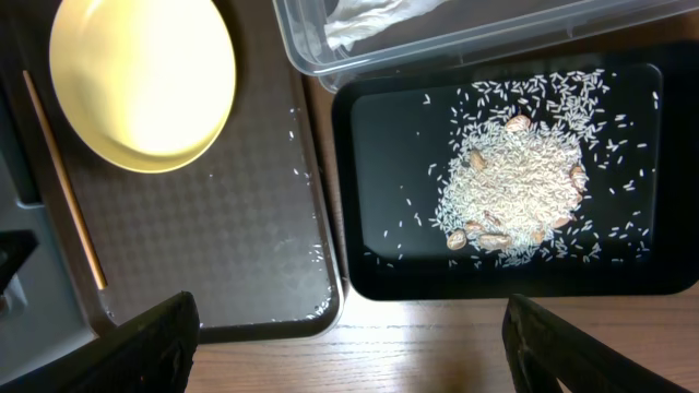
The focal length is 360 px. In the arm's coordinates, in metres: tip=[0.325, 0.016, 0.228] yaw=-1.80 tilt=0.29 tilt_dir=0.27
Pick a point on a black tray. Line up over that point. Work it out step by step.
Black tray: pixel (384, 159)
Spot straight below the gripper: (384, 188)
Error right in the image ~ 0.000 m
Error up in the image ~ 0.027 m
Image right, in the arm's axes = (cos(yaw), sin(yaw)) = (cos(-1.80), sin(-1.80)) = (-0.227, -0.974)
Image up, in the arm's axes = (-sin(yaw), cos(yaw)) = (0.974, -0.227)
Move = error right * image right + error up * image up = 0.000 * (-0.227, -0.974) + 0.027 * (0.974, -0.227) = (0.026, -0.006) m
Goal = tip + move = (0.325, 0.016) + (0.026, -0.006) = (0.351, 0.010) m
Length of the move = sqrt(0.026**2 + (-0.006)**2) = 0.027 m
Lined up before the move (within 0.02 m)? 0.027 >= 0.02, so no
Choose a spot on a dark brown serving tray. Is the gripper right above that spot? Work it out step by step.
Dark brown serving tray: pixel (212, 229)
Spot straight below the gripper: (384, 188)
Error right in the image ~ -0.175 m
Error up in the image ~ -0.048 m
Image right, in the arm's axes = (cos(yaw), sin(yaw)) = (cos(-1.80), sin(-1.80)) = (-0.227, -0.974)
Image up, in the arm's axes = (-sin(yaw), cos(yaw)) = (0.974, -0.227)
Move = error right * image right + error up * image up = -0.175 * (-0.227, -0.974) + (-0.048) * (0.974, -0.227) = (-0.007, 0.181) m
Goal = tip + move = (0.325, 0.016) + (-0.007, 0.181) = (0.318, 0.197) m
Length of the move = sqrt((-0.007)**2 + 0.181**2) = 0.181 m
Lined up (within 0.02 m)? 0.181 >= 0.02, so no
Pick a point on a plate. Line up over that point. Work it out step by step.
Plate: pixel (142, 58)
Spot straight below the gripper: (384, 188)
Error right in the image ~ -0.231 m
Error up in the image ~ 0.121 m
Image right, in the arm's axes = (cos(yaw), sin(yaw)) = (cos(-1.80), sin(-1.80)) = (-0.227, -0.974)
Image up, in the arm's axes = (-sin(yaw), cos(yaw)) = (0.974, -0.227)
Move = error right * image right + error up * image up = -0.231 * (-0.227, -0.974) + 0.121 * (0.974, -0.227) = (0.170, 0.198) m
Goal = tip + move = (0.325, 0.016) + (0.170, 0.198) = (0.495, 0.214) m
Length of the move = sqrt(0.170**2 + 0.198**2) = 0.261 m
Lined up before the move (within 0.02 m)? 0.261 >= 0.02, so no
